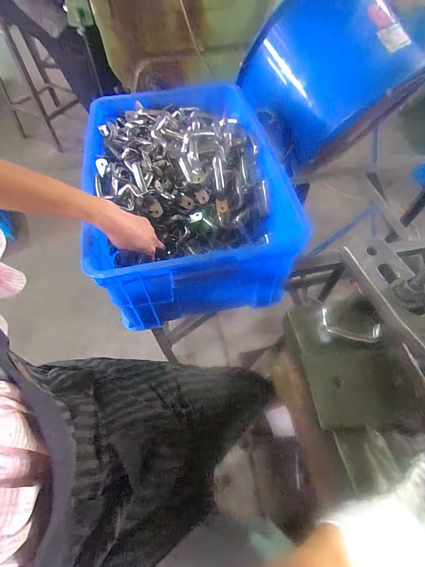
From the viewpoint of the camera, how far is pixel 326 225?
1.820m

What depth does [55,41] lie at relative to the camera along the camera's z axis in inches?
56.18

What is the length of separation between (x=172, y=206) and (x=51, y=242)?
0.922m

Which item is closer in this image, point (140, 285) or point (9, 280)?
point (9, 280)

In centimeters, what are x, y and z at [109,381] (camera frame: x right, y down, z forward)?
(-15.4, 14.5, 43.1)

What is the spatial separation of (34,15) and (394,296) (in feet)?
6.277

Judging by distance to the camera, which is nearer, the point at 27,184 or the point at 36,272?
the point at 27,184

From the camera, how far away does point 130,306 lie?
1.662 feet

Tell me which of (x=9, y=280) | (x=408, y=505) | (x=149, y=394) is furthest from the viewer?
(x=149, y=394)

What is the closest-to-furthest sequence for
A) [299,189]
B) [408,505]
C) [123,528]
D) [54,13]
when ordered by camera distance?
[408,505]
[123,528]
[299,189]
[54,13]

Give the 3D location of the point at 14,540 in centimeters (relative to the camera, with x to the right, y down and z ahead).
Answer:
(-13.5, 17.5, 19.6)

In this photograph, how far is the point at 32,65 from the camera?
186.3cm

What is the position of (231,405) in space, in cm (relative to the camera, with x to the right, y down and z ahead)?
(3.7, 23.9, 56.6)

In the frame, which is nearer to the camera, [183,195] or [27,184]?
[27,184]

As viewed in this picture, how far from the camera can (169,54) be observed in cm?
127.8

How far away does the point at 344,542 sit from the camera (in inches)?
8.29

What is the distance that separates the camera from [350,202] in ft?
5.528

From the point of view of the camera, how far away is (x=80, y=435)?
1.103ft

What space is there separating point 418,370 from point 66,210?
481mm

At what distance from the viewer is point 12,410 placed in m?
0.227

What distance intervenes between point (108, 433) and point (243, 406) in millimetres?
299

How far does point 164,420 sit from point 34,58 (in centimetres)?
235.4

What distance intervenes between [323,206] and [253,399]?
1.453 meters
